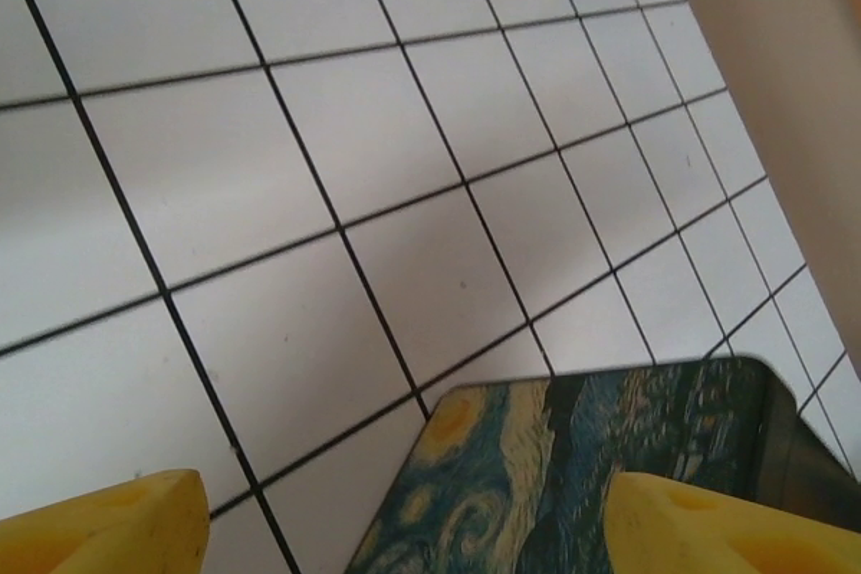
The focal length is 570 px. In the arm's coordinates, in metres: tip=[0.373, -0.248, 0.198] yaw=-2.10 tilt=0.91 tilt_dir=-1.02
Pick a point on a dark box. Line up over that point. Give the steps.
Dark box: pixel (574, 520)
Going straight down, the gripper lands at: (181, 481)
Gap right in the picture ≈ 0.111 m
Gap up in the picture ≈ -0.012 m
Picture right, in the arm's axes = (cos(yaw), sin(yaw)) = (cos(-2.10), sin(-2.10)) = (-0.505, -0.863)
Picture up, in the arm's axes = (-sin(yaw), cos(yaw)) = (0.863, -0.505)
Move = gap right × picture right + gap up × picture up = 0.111 × (-0.505, -0.863) + (-0.012) × (0.863, -0.505) = (-0.066, -0.090) m
Goal = tip + move = (0.373, -0.248) + (-0.066, -0.090) = (0.307, -0.338) m
Distance to move = √((-0.066)² + (-0.090)²) = 0.112 m
Already lined up (within 0.02 m)? 0.112 ≥ 0.02, so no
